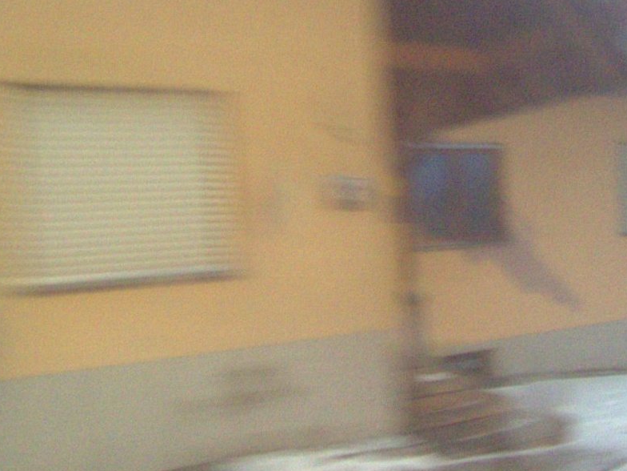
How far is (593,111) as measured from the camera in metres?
10.7

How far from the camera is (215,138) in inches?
217

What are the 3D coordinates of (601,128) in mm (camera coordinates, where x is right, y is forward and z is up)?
(3907, 10824, 1386)

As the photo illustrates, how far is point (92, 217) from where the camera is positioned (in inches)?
200

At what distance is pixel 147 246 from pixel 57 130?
2.96ft

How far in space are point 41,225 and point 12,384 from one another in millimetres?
955

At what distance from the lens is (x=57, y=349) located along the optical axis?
492cm

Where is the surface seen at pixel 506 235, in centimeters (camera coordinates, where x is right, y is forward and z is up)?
(244, 1003, 0)

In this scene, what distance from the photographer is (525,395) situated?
8.49 metres

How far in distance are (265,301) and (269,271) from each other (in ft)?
0.69

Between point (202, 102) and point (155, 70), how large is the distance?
391 millimetres

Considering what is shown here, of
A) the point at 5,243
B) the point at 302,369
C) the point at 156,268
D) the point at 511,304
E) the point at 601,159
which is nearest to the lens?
the point at 5,243

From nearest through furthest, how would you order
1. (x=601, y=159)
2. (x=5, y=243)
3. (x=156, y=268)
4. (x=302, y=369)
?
(x=5, y=243) < (x=156, y=268) < (x=302, y=369) < (x=601, y=159)

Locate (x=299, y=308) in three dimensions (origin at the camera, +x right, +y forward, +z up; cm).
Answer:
(-10, 573, -51)

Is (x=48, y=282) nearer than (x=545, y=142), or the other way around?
(x=48, y=282)

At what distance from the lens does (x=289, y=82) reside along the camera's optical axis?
575cm

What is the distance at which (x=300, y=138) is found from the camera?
5793mm

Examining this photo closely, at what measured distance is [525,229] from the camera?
10114mm

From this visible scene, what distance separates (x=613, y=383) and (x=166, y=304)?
6018mm

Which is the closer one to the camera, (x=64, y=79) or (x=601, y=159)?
(x=64, y=79)

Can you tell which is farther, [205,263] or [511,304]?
[511,304]

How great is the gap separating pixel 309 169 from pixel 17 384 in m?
2.43

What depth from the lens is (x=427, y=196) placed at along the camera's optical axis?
9491mm
